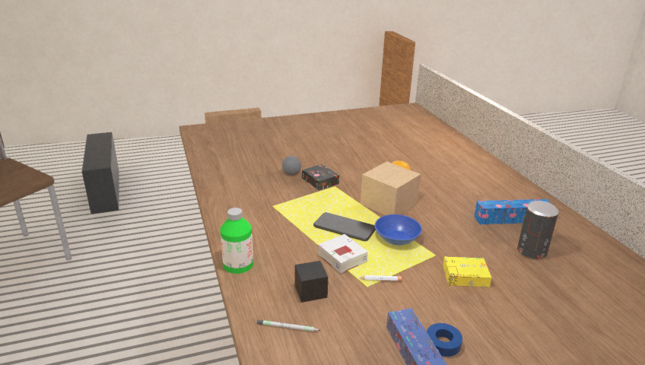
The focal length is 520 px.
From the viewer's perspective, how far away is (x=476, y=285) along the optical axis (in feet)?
3.61

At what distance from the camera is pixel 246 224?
3.606 feet

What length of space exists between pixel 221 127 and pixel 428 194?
2.619ft

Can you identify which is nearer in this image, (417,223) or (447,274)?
(447,274)

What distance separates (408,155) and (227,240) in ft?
2.58

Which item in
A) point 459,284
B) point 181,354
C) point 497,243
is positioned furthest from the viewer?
point 181,354

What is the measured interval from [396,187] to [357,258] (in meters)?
0.24

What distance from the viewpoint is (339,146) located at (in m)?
1.73

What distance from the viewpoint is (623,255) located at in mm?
1214

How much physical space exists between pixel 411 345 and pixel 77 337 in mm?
1784

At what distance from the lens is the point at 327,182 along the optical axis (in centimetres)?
146.5

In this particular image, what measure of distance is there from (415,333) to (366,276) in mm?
207

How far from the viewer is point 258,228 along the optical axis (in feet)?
4.20

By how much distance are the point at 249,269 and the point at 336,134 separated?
0.79 meters

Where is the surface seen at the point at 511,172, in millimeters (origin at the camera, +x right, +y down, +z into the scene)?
(573, -29, 1582)

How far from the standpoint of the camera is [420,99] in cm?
210.0

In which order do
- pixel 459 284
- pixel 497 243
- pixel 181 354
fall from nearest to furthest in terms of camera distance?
1. pixel 459 284
2. pixel 497 243
3. pixel 181 354

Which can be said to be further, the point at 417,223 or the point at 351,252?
the point at 417,223

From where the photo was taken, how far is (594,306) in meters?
1.06

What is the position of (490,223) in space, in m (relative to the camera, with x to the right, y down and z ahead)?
(0.427, 0.105, 1.322)

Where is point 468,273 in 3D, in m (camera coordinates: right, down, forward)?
(0.309, 0.192, 1.100)

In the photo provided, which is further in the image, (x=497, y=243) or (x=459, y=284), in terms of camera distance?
(x=497, y=243)

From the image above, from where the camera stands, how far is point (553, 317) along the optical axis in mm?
1025
